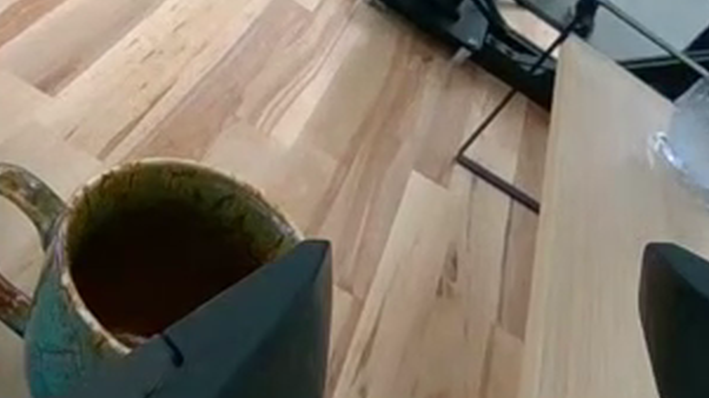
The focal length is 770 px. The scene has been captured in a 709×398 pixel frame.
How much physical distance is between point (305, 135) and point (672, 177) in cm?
25.6

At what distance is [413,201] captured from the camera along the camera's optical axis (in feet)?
1.88

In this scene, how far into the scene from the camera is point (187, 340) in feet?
0.26

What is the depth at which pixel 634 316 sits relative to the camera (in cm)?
35.7

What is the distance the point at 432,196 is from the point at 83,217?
0.33m

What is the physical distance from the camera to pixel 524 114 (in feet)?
2.41

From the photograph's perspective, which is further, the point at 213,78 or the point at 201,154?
the point at 213,78

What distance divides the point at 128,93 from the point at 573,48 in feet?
0.98

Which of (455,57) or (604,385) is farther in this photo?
(455,57)

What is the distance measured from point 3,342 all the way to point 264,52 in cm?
30.2

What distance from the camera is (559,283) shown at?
1.114ft

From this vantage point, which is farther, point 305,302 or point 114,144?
point 114,144

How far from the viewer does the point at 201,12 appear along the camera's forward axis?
23.12 inches

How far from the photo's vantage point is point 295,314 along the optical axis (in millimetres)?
88

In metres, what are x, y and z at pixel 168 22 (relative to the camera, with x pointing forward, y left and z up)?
(0.563, 0.134, 0.129)

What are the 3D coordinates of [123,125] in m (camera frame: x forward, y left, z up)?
(0.483, 0.140, 0.046)

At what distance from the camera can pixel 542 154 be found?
0.71 metres
